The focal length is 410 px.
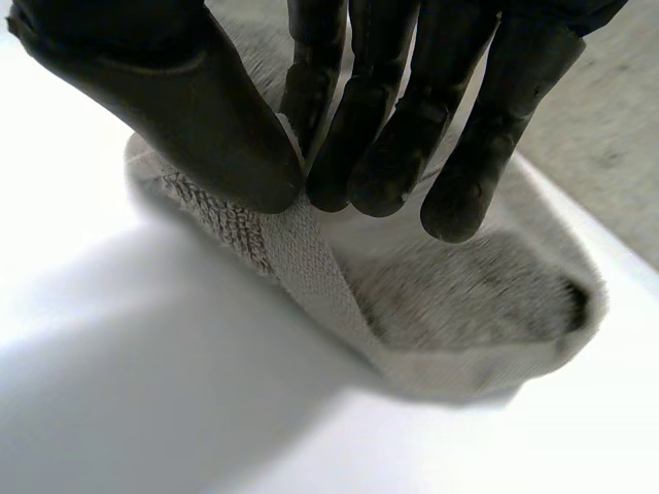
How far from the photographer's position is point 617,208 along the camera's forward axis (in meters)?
0.58

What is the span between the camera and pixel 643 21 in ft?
1.72

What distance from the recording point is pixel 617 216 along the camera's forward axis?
1.901ft

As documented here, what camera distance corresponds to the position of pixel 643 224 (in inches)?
22.16

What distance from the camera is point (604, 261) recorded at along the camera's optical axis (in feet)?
1.58

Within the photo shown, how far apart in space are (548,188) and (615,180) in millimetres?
89

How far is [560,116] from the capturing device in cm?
60.0

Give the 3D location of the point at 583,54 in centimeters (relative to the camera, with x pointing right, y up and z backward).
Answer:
(36.6, 27.0, -57.0)

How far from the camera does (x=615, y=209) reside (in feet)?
1.90

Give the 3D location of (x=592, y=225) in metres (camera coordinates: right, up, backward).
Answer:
(0.376, 0.025, -0.567)

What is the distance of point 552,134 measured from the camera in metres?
0.61

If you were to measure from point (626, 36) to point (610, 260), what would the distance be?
306mm

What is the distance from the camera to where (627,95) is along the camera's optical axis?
0.55 m

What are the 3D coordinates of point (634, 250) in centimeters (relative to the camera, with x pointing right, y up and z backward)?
(44.2, -1.0, -57.5)
